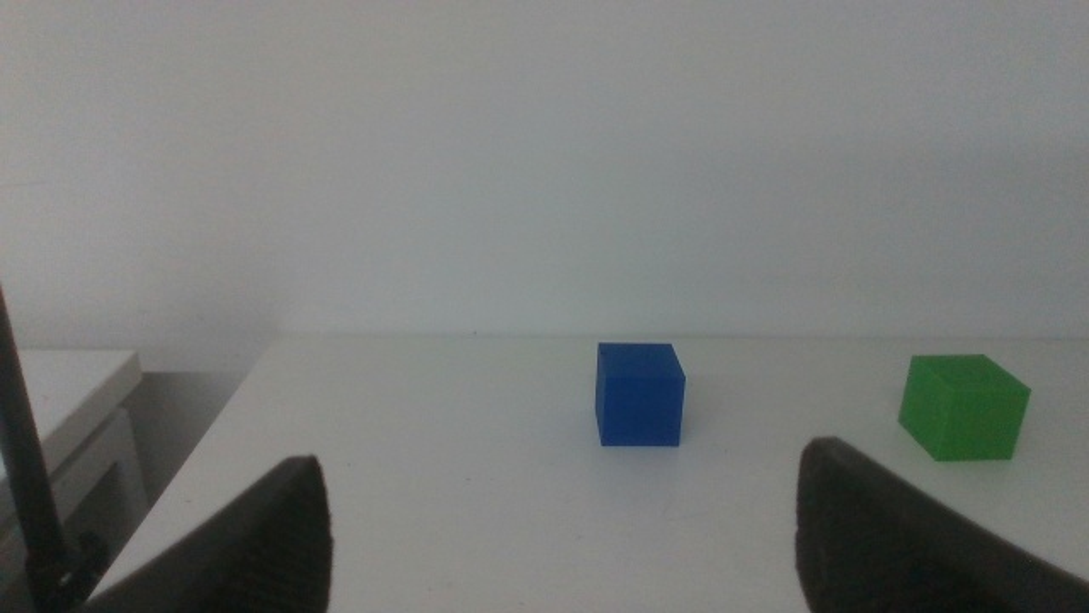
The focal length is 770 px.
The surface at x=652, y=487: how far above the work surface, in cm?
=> 0.0
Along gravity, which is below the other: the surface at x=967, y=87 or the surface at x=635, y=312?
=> surface at x=635, y=312
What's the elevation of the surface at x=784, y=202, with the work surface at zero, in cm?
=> 11.9
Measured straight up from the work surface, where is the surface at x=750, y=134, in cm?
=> 17.3
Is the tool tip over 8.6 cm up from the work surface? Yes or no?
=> yes
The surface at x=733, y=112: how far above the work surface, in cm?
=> 19.0
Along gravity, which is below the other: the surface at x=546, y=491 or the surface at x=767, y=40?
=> surface at x=546, y=491
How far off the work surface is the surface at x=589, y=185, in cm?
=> 13.4
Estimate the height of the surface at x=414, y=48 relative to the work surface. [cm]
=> 23.7
